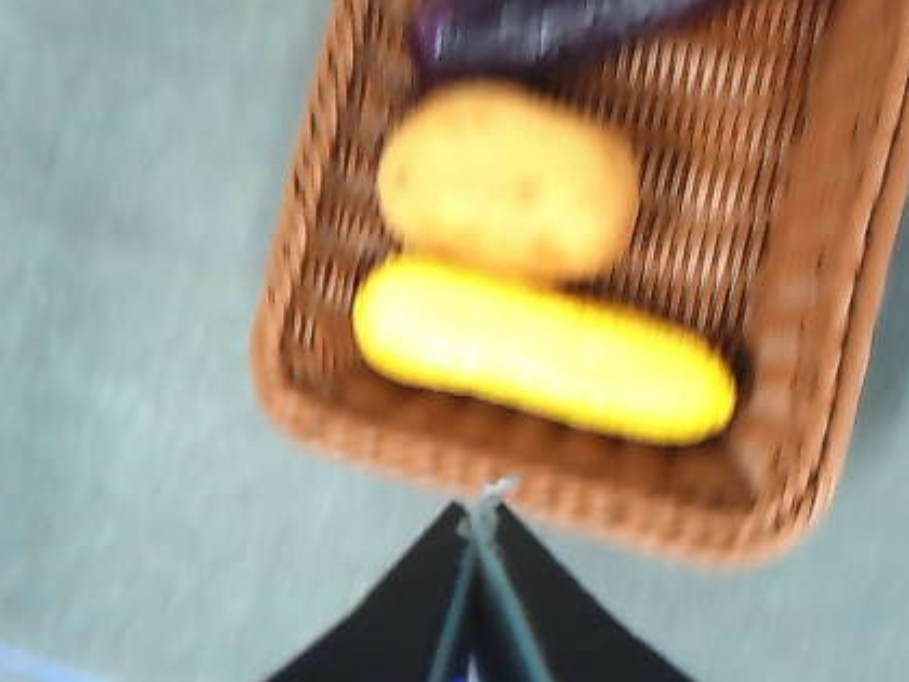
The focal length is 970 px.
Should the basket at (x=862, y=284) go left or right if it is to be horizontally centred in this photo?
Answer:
Left
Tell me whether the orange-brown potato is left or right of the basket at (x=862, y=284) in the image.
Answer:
Left
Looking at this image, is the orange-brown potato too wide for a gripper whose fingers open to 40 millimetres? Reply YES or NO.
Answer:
YES
